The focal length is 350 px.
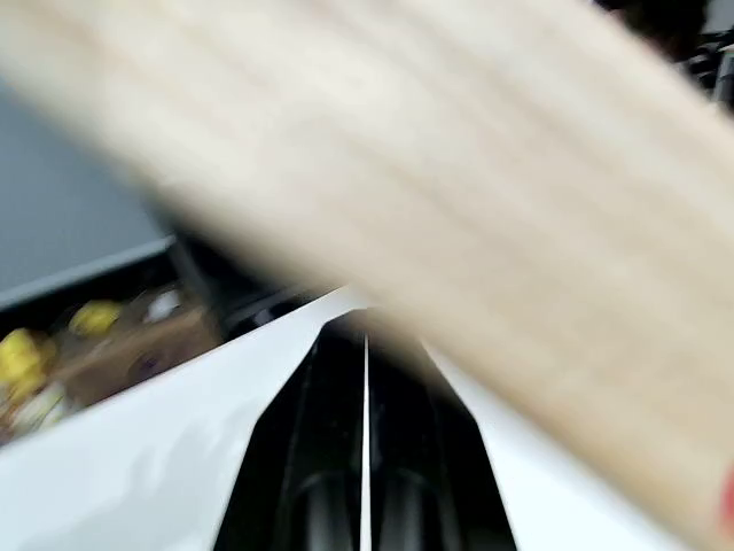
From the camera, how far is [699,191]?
0.197 feet

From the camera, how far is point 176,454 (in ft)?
1.138

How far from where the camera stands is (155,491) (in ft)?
1.038

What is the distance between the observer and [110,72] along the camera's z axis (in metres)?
0.064

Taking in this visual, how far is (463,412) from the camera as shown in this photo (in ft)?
0.217
